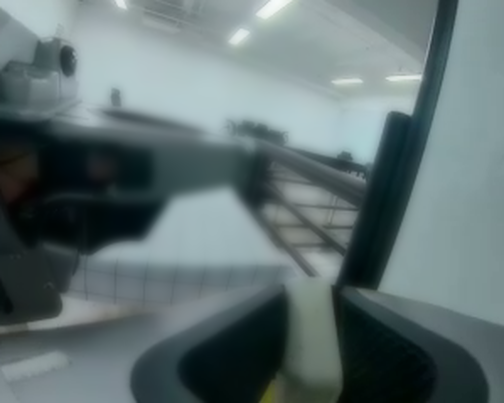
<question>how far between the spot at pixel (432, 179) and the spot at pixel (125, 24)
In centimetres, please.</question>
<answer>about 725.4 cm</answer>
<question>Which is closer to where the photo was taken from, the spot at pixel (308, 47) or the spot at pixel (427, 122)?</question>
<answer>the spot at pixel (427, 122)</answer>
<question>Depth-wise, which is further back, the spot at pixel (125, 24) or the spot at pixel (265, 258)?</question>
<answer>the spot at pixel (125, 24)</answer>
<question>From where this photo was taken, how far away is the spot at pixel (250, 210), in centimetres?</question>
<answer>about 160.1 cm</answer>
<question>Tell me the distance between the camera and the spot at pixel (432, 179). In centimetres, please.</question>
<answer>about 14.4 cm</answer>
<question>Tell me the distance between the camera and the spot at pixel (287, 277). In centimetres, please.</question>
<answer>about 70.6 cm</answer>
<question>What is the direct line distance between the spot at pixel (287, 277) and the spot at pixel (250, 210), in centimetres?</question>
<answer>about 91.5 cm</answer>
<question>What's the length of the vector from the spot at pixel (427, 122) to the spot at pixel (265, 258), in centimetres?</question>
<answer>about 61.8 cm</answer>
